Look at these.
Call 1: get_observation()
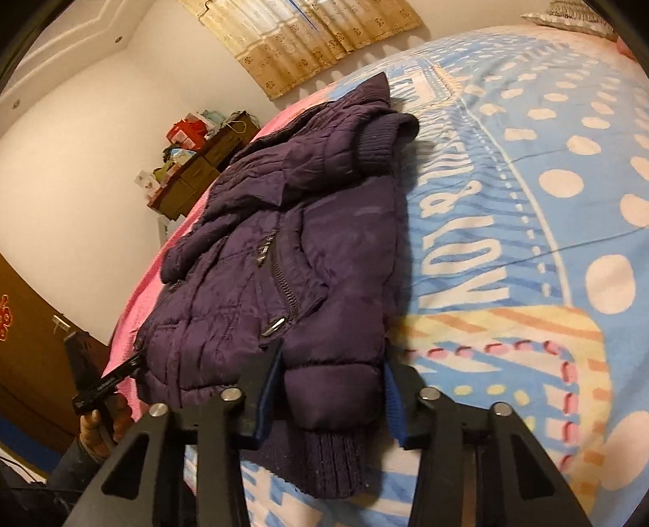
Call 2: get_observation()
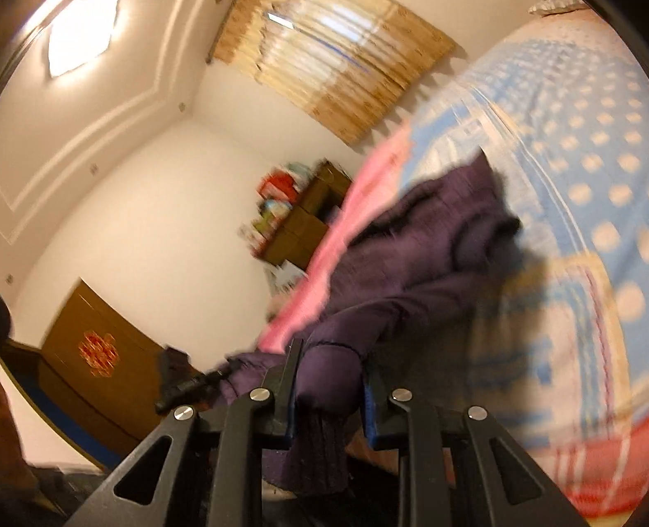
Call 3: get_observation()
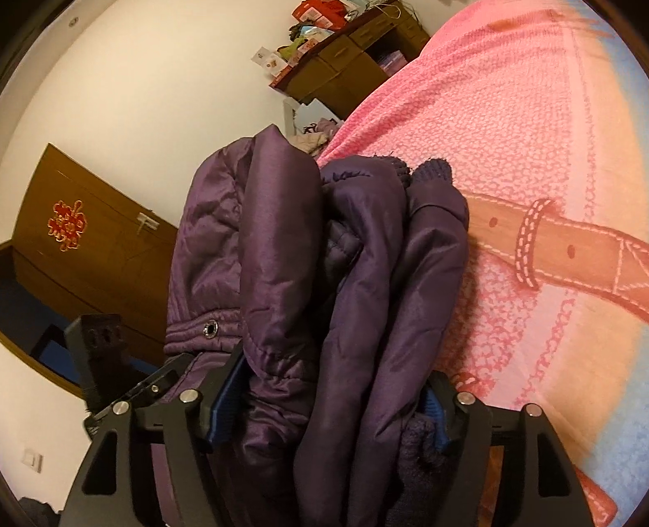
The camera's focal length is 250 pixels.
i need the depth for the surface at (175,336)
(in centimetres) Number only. 13.4
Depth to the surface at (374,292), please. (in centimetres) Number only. 8.3
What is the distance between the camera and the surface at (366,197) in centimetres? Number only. 8.7
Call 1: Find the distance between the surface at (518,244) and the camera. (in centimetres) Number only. 11.0
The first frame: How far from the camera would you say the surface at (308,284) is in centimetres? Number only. 14.8
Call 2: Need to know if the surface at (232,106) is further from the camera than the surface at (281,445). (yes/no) yes
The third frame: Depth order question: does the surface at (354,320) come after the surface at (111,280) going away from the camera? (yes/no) no
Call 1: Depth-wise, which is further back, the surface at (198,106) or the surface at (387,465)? surface at (198,106)
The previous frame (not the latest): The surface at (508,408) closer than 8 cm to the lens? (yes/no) no
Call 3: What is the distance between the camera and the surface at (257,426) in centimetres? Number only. 7.6
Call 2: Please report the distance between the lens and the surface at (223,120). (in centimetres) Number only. 251.5
